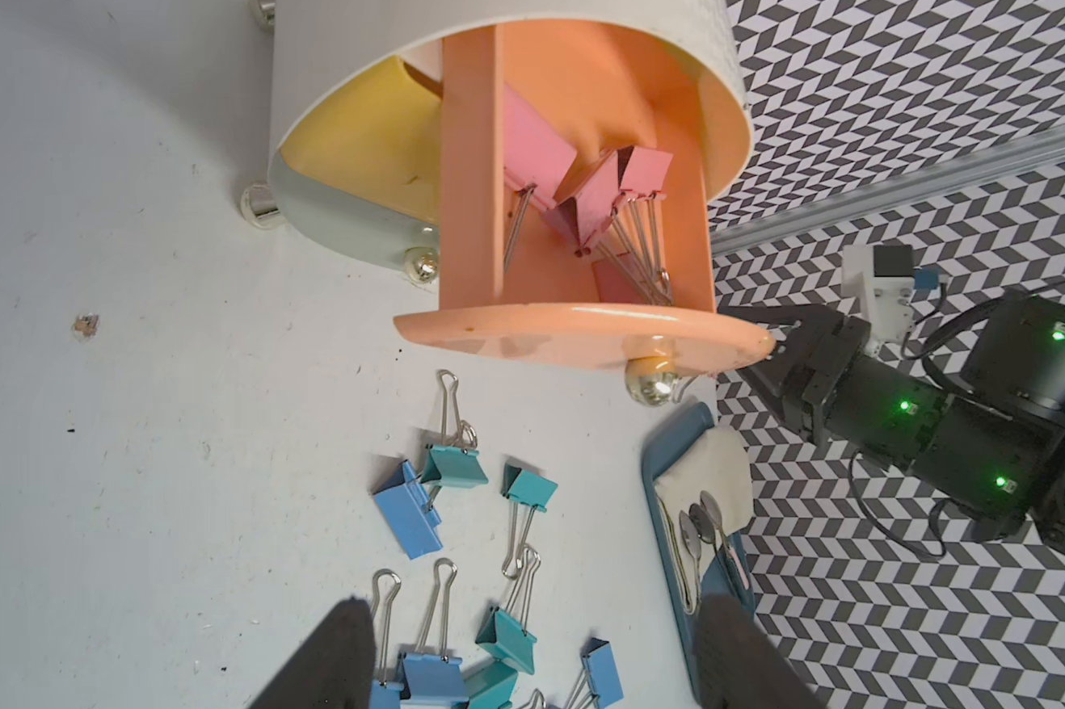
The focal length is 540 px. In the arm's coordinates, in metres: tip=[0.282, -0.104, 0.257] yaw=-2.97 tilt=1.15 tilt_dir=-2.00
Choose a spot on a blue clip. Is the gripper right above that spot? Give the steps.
Blue clip: at (406, 507)
Spot straight below the gripper: (77, 565)
Error right in the image ≈ 0.166 m
Error up in the image ≈ 0.026 m
Image right, in the arm's axes = (cos(yaw), sin(yaw)) = (cos(-2.97), sin(-2.97)) = (-0.985, -0.171)
Image up, in the arm's axes = (-sin(yaw), cos(yaw)) = (0.171, -0.985)
Move = error right × image right + error up × image up = 0.166 × (-0.985, -0.171) + 0.026 × (0.171, -0.985) = (-0.159, -0.054) m
Target = tip + move = (0.282, -0.104) + (-0.159, -0.054) = (0.123, -0.158) m
Length of the move = √((-0.159)² + (-0.054)²) = 0.168 m
Lined up (within 0.02 m)? 0.168 ≥ 0.02, so no
